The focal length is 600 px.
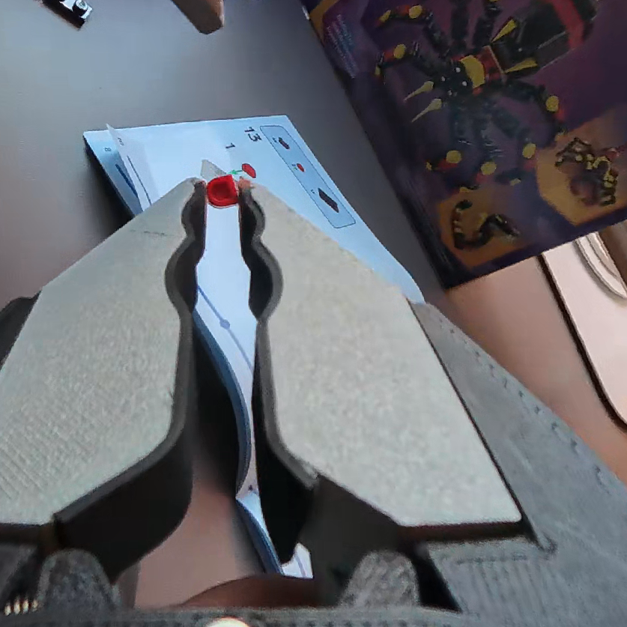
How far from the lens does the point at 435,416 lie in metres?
0.082

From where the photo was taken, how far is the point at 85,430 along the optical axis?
0.073 m

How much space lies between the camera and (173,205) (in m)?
0.116

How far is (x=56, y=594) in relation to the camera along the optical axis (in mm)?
58

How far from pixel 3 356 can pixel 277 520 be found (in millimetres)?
43

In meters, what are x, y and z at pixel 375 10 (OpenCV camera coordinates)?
(0.028, -0.144, 0.277)

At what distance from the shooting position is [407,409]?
0.082m

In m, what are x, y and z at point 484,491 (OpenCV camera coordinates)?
(0.018, 0.019, 0.074)

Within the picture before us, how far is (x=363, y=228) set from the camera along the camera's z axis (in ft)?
0.821

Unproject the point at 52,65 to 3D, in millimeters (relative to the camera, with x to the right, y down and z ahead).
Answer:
(-91, -86, 189)

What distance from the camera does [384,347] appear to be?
0.091 m

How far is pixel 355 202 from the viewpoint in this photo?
278 millimetres

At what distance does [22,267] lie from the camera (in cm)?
16.4
